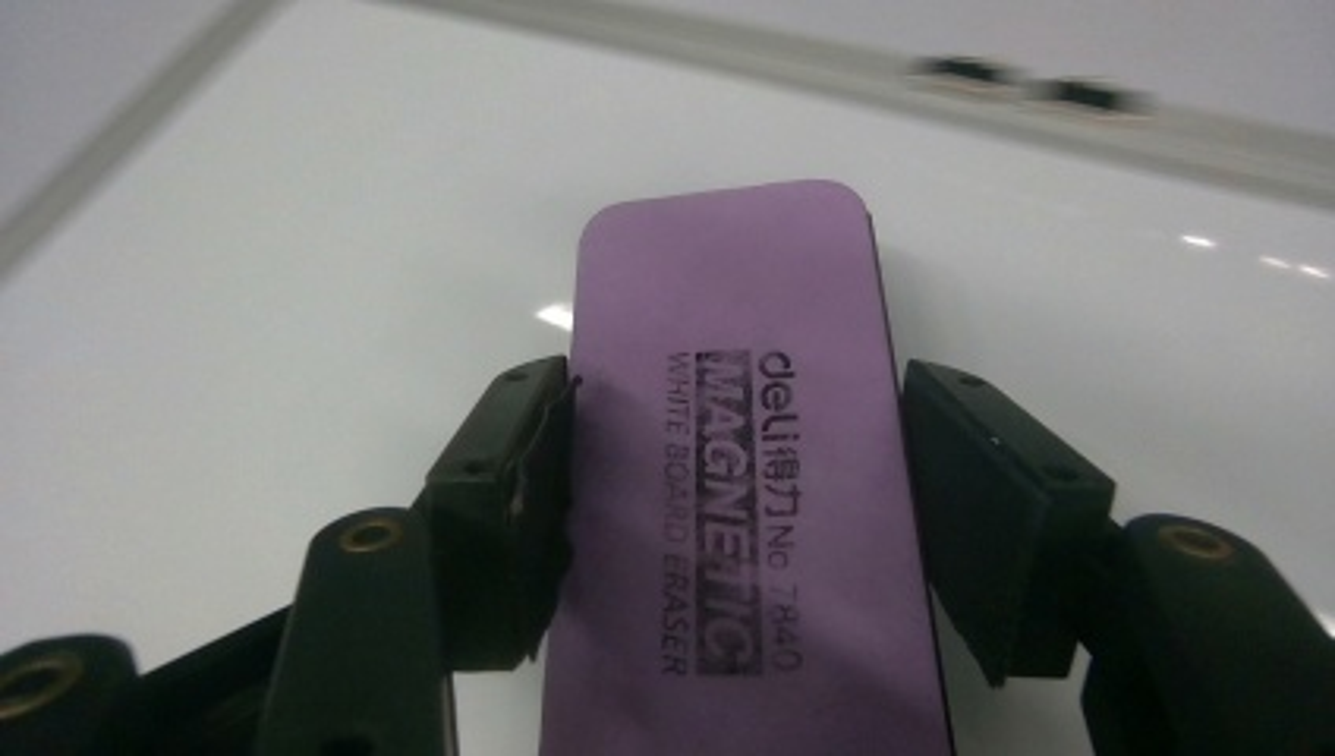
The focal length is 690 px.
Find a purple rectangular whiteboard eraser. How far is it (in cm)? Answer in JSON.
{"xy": [744, 641], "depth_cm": 7.8}
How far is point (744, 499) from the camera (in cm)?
8.4
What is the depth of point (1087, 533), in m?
0.066
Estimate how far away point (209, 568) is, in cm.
13.8
